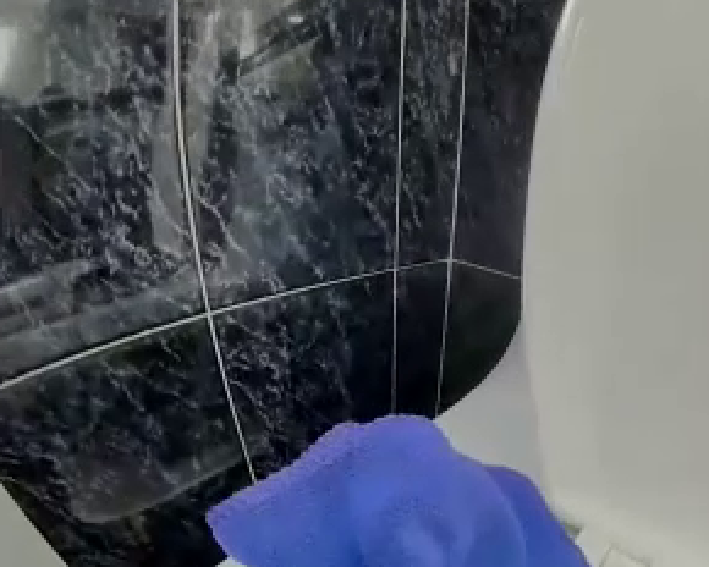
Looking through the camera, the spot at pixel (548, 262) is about 14.7 cm away.
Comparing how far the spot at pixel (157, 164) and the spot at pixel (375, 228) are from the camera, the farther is the spot at pixel (375, 228).
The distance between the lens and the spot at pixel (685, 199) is 10.9 cm.
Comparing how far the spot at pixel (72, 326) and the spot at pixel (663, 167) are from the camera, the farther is the spot at pixel (72, 326).
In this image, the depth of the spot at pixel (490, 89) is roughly 43.5 cm.
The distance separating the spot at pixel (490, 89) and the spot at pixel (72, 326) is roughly 49.2 cm.
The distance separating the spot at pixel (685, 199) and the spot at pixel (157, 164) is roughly 32.9 cm.
